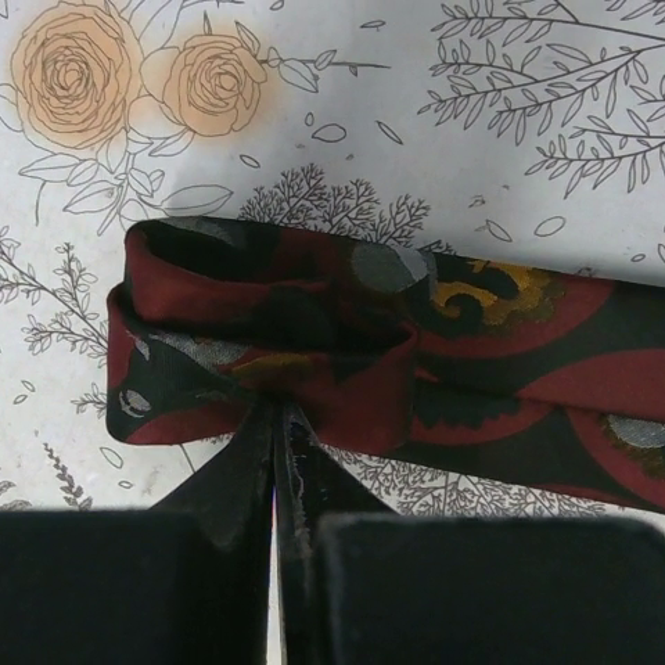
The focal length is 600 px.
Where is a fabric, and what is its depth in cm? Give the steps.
Position in the image: (635, 395)
Opposite edges: (477, 474), (507, 265)
Apparent size = sqrt((507 - 477)^2 + (474 - 265)^2) = 211 px
Actual size ≈ 5.3 cm
Depth = focal length * actual size / apparent size = 600 * 5.3 / 211 = 15.1 cm
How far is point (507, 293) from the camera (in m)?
0.139
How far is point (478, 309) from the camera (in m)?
0.141
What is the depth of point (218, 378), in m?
0.129
